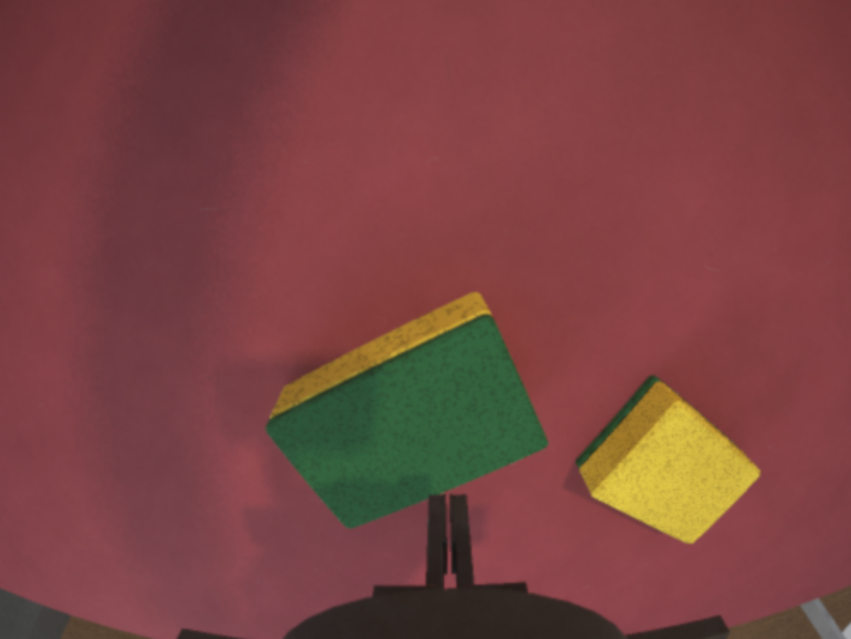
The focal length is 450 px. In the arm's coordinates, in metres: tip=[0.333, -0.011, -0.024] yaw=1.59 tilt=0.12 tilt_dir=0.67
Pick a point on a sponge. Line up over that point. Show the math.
Sponge: pixel (409, 416)
Spot straight below the gripper: (439, 439)
Offset right in the picture: about -0.011 m
Offset up in the picture: about 0.010 m
Picture right, in the arm's axes = (cos(yaw), sin(yaw)) = (cos(1.59), sin(1.59)) = (-0.019, 1.000)
Picture up, in the arm's axes = (-sin(yaw), cos(yaw)) = (-1.000, -0.019)
Move = offset right * picture right + offset up * picture up = -0.011 * (-0.019, 1.000) + 0.010 * (-1.000, -0.019) = (-0.010, -0.011) m
Target = tip + move = (0.333, -0.011) + (-0.010, -0.011) = (0.323, -0.022) m
Distance to move = sqrt((-0.010)^2 + (-0.011)^2) = 0.015 m
Lined up to begin with (within 0.02 m)? 0.015 < 0.02, so yes
